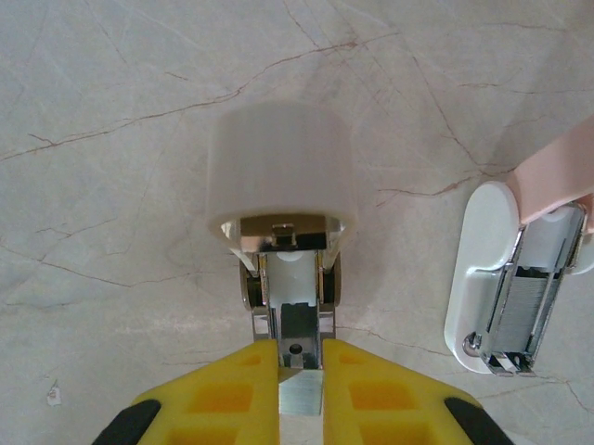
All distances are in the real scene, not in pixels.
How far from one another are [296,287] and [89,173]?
0.244 ft

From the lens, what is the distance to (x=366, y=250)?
0.398 ft

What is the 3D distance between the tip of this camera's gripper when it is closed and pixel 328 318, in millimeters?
19

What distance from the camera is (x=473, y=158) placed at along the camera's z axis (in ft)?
0.375

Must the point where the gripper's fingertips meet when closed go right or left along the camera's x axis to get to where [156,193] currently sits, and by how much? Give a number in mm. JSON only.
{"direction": "left", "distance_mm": 45}

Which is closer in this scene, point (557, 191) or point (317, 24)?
point (557, 191)

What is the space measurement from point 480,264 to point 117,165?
0.377 ft

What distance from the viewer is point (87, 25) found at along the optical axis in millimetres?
104

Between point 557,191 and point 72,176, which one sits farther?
point 72,176

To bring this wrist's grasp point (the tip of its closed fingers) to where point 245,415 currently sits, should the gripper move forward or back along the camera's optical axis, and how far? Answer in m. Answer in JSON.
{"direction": "back", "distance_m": 0.033}

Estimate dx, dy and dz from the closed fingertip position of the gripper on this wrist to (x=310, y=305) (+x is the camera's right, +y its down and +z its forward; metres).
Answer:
(0.004, -0.011, 0.014)

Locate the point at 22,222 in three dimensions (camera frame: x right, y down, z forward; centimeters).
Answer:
(-8.8, -0.1, 11.8)

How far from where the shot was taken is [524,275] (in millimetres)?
106

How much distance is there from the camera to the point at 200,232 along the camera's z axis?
0.119 metres

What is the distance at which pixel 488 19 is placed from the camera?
105mm

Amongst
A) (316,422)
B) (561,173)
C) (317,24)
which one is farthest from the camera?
(316,422)

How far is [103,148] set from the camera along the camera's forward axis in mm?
113

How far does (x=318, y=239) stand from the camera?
0.080 metres

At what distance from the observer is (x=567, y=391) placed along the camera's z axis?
136 millimetres

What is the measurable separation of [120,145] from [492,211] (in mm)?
112

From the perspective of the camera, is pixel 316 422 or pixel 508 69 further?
pixel 316 422

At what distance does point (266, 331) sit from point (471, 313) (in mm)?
66

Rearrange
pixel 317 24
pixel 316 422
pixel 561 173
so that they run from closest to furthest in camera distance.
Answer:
pixel 561 173 → pixel 317 24 → pixel 316 422

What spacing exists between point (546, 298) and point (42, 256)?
0.522 ft

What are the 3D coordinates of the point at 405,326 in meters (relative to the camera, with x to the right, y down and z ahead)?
(0.040, 0.036, 0.129)

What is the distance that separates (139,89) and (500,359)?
0.138 meters

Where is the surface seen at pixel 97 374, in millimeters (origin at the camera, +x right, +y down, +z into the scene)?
(-71, 55, 132)
